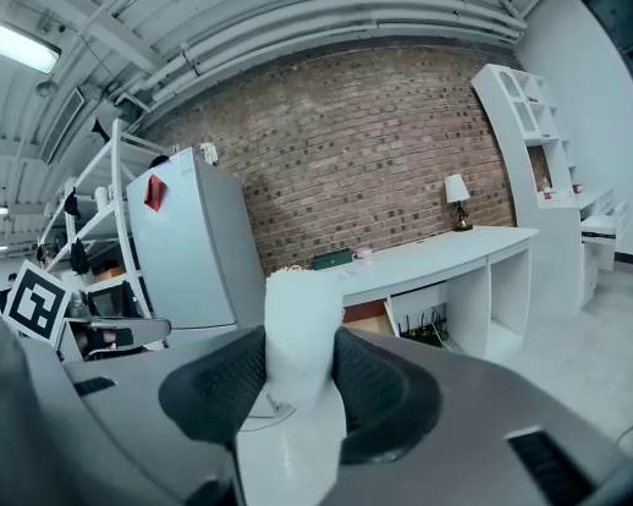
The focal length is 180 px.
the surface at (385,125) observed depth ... 1223mm
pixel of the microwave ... Not in frame
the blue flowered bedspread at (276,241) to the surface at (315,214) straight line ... No blue flowered bedspread visible
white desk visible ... Yes
